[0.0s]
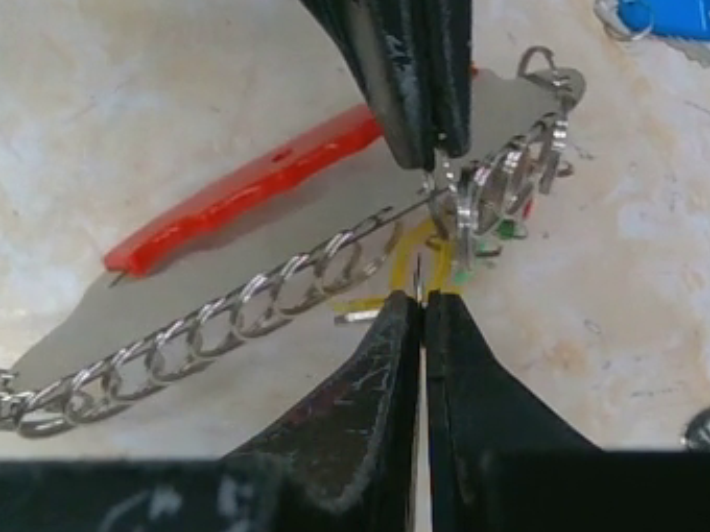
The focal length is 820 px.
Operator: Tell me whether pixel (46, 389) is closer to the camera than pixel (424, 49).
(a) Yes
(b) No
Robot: b
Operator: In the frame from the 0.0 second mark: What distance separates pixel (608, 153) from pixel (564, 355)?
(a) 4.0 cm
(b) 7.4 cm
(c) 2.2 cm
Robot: b
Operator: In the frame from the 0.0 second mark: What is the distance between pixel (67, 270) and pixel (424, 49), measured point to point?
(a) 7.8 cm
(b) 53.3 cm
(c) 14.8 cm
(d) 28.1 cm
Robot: c
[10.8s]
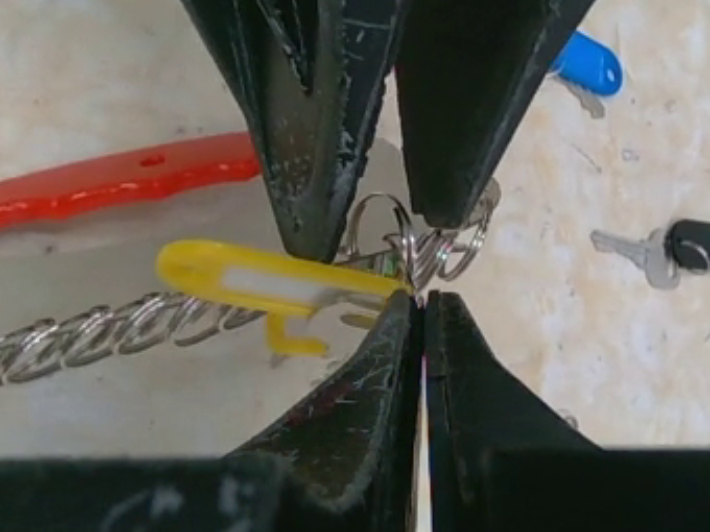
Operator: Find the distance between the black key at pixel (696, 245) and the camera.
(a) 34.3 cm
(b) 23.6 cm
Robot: a
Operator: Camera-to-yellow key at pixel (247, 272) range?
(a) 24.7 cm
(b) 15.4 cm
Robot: b
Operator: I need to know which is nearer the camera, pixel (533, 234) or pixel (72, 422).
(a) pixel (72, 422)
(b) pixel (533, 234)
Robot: a
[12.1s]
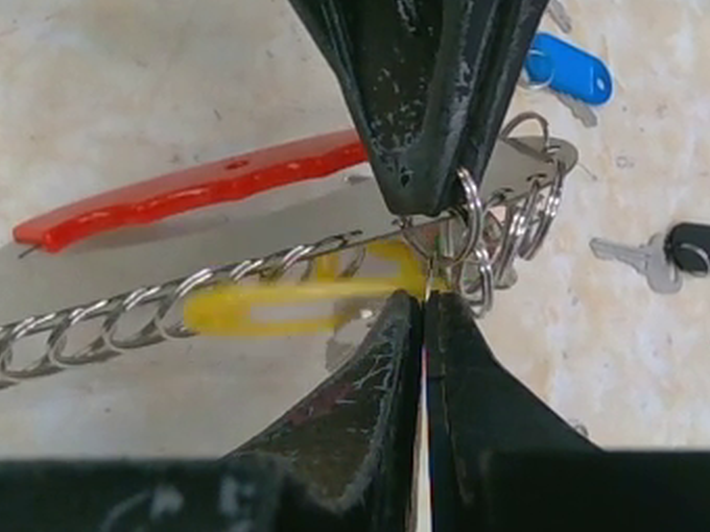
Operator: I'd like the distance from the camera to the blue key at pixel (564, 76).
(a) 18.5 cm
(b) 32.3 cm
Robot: b
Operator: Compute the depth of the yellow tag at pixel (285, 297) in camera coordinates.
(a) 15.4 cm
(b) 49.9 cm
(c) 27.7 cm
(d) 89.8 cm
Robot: a
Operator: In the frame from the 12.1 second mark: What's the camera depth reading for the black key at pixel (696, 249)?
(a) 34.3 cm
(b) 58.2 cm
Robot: a
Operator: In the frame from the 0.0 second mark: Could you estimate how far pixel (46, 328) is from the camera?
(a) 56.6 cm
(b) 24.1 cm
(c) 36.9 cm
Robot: b
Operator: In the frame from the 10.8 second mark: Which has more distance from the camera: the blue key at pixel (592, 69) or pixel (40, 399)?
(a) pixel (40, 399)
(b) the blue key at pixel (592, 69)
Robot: b
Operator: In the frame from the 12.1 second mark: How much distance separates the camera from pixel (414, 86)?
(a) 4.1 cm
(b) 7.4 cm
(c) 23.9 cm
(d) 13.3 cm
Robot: d
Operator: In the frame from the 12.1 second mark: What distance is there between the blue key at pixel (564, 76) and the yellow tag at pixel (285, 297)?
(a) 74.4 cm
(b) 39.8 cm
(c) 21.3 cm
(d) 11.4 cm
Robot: c
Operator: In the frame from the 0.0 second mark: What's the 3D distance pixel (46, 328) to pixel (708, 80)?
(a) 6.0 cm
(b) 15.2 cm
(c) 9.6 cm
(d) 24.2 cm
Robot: d
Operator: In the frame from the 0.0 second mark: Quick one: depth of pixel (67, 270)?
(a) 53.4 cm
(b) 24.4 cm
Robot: b
